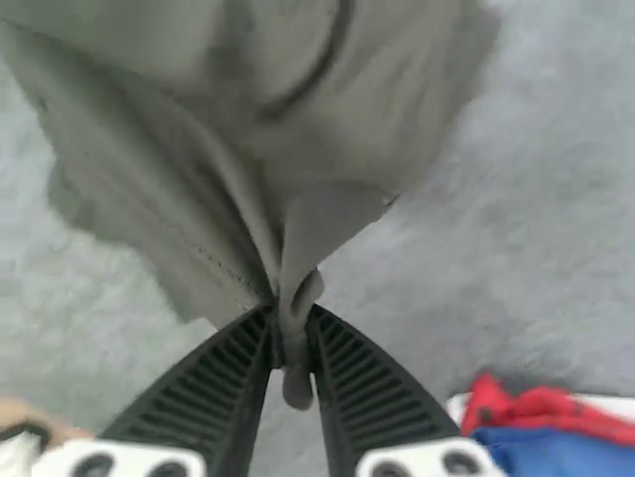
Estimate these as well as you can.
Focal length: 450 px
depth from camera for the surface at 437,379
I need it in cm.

27.4 centimeters

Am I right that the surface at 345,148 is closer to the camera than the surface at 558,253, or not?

yes

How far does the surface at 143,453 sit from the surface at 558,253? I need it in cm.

24.6 centimeters

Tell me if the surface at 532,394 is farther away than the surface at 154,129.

yes

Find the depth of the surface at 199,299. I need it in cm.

22.9 centimeters

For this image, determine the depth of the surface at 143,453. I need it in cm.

7.2 centimeters

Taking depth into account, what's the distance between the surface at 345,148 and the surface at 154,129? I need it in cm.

8.8 centimeters

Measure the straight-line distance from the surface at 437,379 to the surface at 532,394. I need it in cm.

5.5 centimeters

